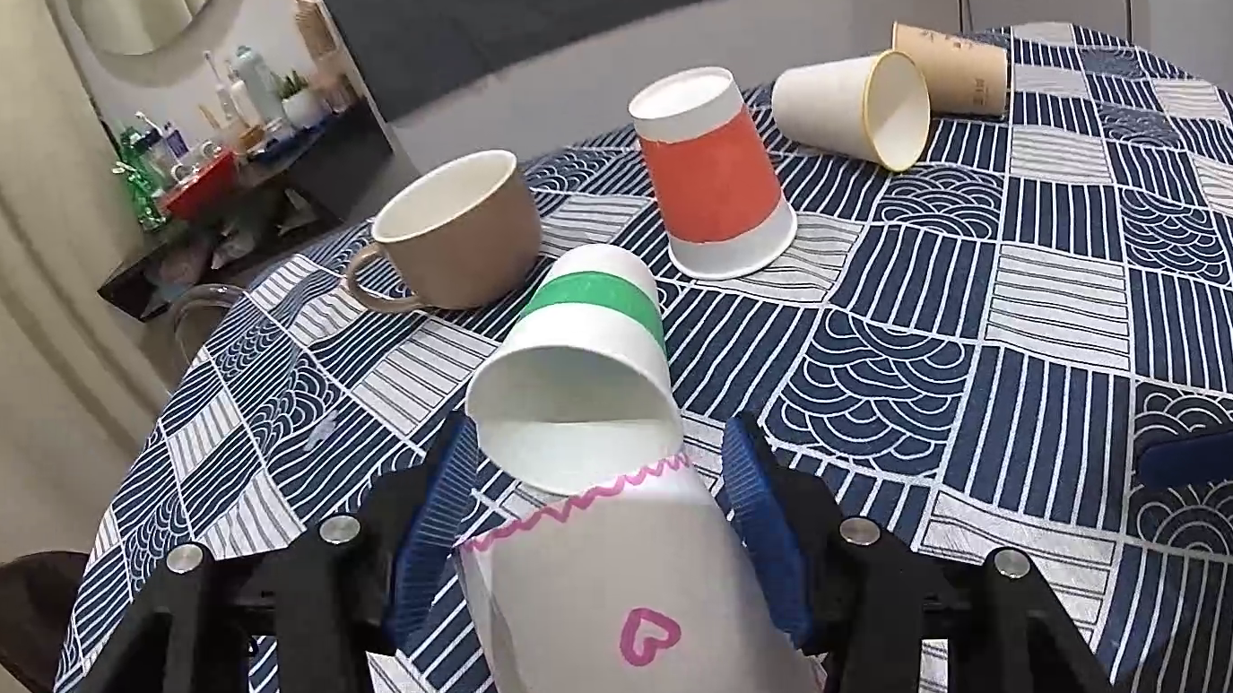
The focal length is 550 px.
**Question:** Viewing this image upside down (turned, not mirrored), which side of the brown cup at [460, 233] is the orange-banded cup at [729, 217] on, left or right?
A) right B) left
**Answer:** B)

**Question:** To slide the brown cup at [460, 233] horizontally in the image until it touches the yellow-rimmed cup at [863, 108], which way does the brown cup at [460, 233] move, left or right?
A) left B) right
**Answer:** B)

**Question:** If the image is covered over from the bottom upward, is the yellow-rimmed cup at [863, 108] hidden before the orange-banded cup at [729, 217]?
A) no B) yes
**Answer:** A)

**Question:** Which way should the gripper drift, left or right, to steer clear of the yellow-rimmed cup at [863, 108]?
A) left B) right
**Answer:** A)

